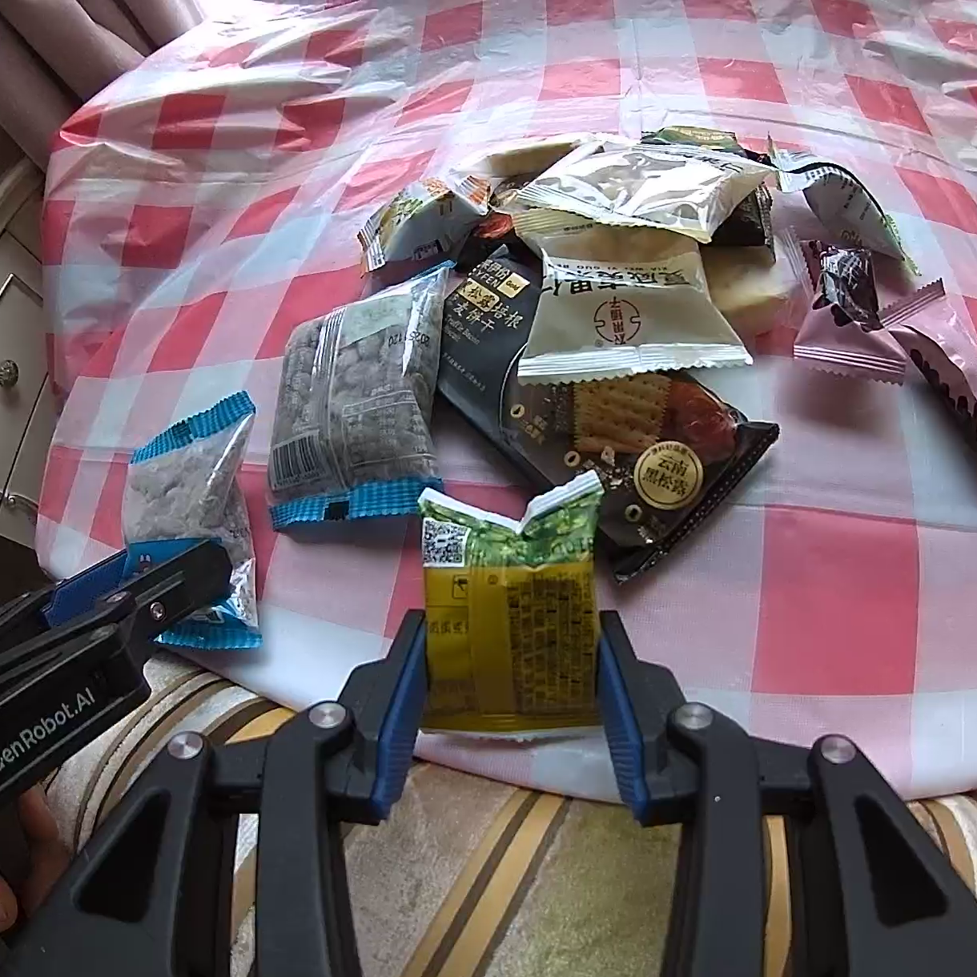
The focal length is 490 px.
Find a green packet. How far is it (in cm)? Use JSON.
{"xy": [512, 618], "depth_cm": 10.8}
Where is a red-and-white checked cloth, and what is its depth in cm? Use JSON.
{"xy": [858, 593], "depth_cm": 11.5}
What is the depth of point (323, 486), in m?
0.159
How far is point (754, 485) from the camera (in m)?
0.134
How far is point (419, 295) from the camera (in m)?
0.158
